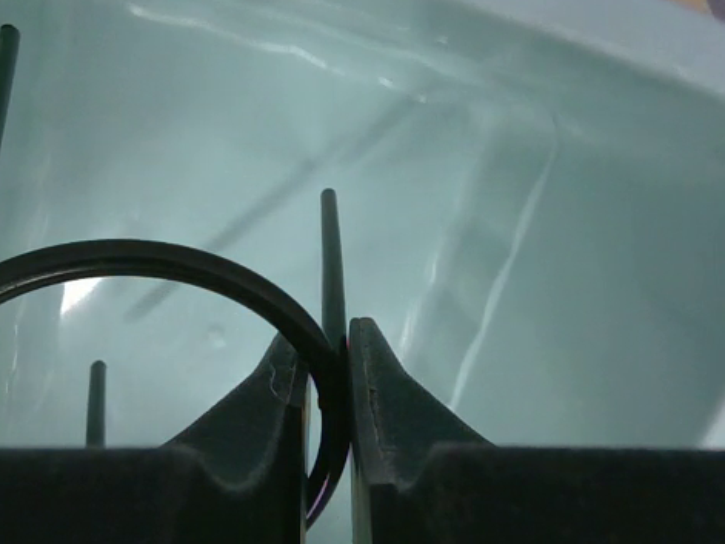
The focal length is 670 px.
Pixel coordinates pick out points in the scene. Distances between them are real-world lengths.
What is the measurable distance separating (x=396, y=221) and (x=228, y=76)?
8.5 centimetres

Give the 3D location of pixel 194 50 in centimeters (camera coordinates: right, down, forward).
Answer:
(-6.0, -7.9, 23.5)

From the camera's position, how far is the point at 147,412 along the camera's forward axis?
11.08 inches

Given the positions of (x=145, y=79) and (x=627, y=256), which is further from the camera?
(x=145, y=79)

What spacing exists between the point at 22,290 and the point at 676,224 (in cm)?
14.5

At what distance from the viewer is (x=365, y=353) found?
0.386ft

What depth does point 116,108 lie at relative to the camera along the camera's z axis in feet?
0.78

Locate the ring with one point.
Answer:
(88, 248)

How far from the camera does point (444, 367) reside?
29.4cm

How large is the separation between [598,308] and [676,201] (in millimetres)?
42

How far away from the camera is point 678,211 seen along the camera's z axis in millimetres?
165

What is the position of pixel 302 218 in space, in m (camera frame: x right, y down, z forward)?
(-0.024, -0.021, 0.262)

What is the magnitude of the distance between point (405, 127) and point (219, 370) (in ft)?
0.41

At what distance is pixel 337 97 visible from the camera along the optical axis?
0.813 ft

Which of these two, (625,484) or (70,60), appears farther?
(70,60)

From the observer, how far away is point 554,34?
0.11m

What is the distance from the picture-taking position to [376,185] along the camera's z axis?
26.2cm

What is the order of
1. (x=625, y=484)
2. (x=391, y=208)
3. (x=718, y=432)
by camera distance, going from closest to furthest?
(x=625, y=484), (x=718, y=432), (x=391, y=208)
